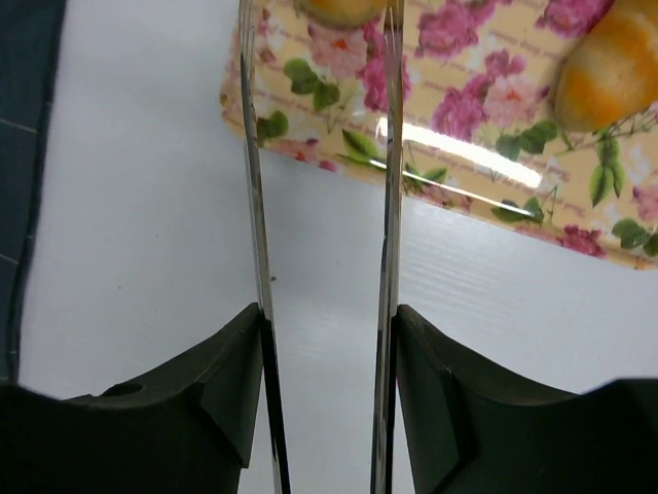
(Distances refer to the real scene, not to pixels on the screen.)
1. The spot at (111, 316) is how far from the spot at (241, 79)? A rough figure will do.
Approximately 7 inches.
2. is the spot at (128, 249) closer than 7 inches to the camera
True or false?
false
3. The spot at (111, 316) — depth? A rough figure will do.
Approximately 11 inches.
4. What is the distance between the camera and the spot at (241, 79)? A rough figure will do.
Close to 9 inches.
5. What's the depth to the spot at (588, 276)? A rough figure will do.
Looks like 11 inches.
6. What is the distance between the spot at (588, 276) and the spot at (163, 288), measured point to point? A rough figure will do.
approx 11 inches
